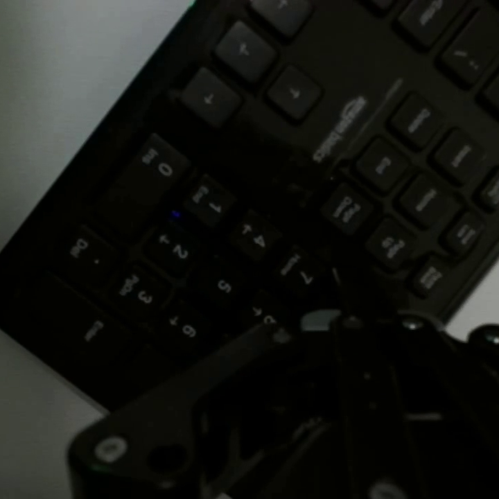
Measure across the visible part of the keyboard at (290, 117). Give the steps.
Actual size ≈ 13.4 cm
Edges: (176, 26), (484, 274)
Size in pixels = √((484 - 176)² + (274 - 26)²) = 395 px
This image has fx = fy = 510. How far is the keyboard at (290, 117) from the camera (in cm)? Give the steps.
Distance from the camera = focal length · actual size / size in pixels = 510 · 13.4 / 395 = 17.3 cm
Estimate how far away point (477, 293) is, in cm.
20.3
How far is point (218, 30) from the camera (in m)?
0.165
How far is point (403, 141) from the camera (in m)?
0.171
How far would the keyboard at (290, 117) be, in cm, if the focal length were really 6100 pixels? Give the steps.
Distance from the camera = focal length · actual size / size in pixels = 6100 · 13.4 / 395 = 206.9 cm
